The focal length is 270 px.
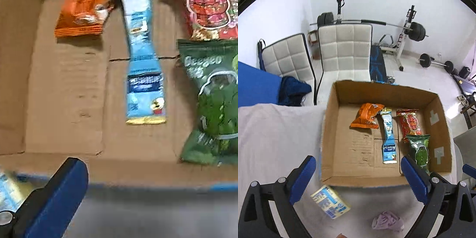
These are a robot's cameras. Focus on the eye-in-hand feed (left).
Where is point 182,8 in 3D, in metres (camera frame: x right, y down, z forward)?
(0.071, -0.129, 0.291)

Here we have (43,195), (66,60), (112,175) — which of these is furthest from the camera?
(66,60)

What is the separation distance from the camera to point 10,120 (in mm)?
317

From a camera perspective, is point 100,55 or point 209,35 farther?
point 100,55

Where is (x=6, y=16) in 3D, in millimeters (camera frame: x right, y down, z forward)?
(-148, -117, 297)

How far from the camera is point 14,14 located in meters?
0.31

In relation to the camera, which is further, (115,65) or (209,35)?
(115,65)

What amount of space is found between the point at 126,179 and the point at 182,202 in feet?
0.36

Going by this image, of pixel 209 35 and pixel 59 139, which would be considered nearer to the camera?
pixel 209 35

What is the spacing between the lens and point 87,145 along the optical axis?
313mm

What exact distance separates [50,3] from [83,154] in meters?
0.21

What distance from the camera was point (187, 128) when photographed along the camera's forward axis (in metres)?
0.28

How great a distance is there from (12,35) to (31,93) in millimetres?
78

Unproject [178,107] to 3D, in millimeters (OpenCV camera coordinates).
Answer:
(64, -13, 285)

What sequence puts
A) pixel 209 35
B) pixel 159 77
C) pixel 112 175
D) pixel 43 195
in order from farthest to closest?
pixel 159 77 → pixel 209 35 → pixel 112 175 → pixel 43 195

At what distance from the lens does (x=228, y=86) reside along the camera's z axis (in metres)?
0.22

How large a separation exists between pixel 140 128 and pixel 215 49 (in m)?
0.12

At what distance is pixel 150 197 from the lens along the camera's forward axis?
290 millimetres

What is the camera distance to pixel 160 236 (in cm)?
28.2

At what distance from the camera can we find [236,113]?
0.22 meters

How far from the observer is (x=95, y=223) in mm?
309

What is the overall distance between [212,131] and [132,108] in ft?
0.33

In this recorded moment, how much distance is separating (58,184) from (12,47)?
10.63 inches
